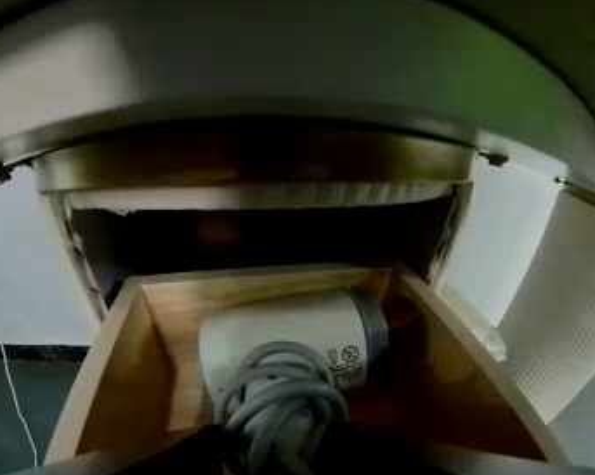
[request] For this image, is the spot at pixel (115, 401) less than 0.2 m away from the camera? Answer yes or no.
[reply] yes
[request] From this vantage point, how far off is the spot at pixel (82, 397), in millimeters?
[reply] ~80 mm
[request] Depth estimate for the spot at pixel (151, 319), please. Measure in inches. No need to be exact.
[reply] ~7 in
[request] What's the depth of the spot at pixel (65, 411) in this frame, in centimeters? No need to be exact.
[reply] ~7 cm
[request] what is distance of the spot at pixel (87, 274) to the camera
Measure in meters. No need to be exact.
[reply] ~0.14 m
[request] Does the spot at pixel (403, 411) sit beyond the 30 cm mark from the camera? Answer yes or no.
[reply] no
